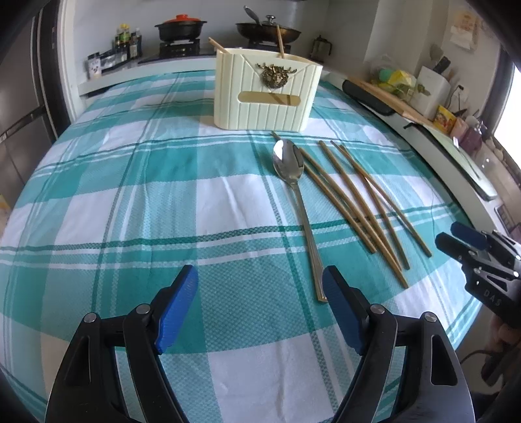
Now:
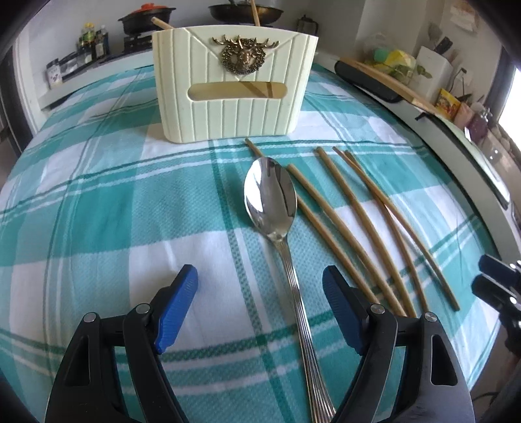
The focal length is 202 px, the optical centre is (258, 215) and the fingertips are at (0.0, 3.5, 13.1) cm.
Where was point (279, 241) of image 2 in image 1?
[292, 183]
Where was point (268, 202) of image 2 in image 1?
[287, 162]
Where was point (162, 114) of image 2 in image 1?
[216, 108]
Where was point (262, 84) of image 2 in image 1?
[284, 96]
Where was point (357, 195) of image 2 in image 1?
[345, 170]
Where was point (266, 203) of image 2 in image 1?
[286, 162]
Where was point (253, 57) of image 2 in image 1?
[281, 78]
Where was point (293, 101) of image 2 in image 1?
[304, 109]
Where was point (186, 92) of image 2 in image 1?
[237, 96]
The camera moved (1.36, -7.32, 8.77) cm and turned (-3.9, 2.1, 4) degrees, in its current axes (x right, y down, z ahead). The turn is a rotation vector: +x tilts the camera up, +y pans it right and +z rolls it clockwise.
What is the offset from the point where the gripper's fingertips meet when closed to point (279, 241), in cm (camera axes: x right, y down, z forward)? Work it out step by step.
Same point in image 1: (292, 183)
Lens distortion: small
Without the rotation = (292, 183) rotated by (3.9, -2.1, -4) degrees = (282, 167)
Shift in y = 167 - 241 = -74 px
Pixels from centre = 167 - 215 = -48 px
Depth = (focal length · move down - pixels from centre · move ahead) / shift = (202 · (-7.32) - (-48) · 8.77) / (-74) = (-1478.64 - (-420.96)) / (-74) = -1057.68 / (-74) = 14.3 cm
Right of the camera = (x - centre x) · depth / focal length = (279 - 258) · 14.3 / 202 = 1.5 cm
Down from the camera = (y - centre y) · depth / focal length = (241 - 215) · 14.3 / 202 = 1.8 cm
Offset = (right, down, depth) - fingertips = (1.5, 1.8, 14.3) - (0.0, 3.5, 13.1) = (1.5, -1.7, 1.2) cm
Would closing now pinch that exact spot? no
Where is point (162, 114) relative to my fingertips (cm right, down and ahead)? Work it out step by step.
Same point in image 1: (216, 108)
Lens distortion: too large to triangulate
Estimated depth ≈ 17.2 cm
Right of the camera ≈ -10.0 cm
Down from the camera ≈ -10.5 cm
Offset = (right, down, depth) - fingertips = (-10.0, -10.5, 17.2) - (0.0, 3.5, 13.1) = (-10.0, -14.0, 4.1) cm
Would closing now pinch that exact spot? no
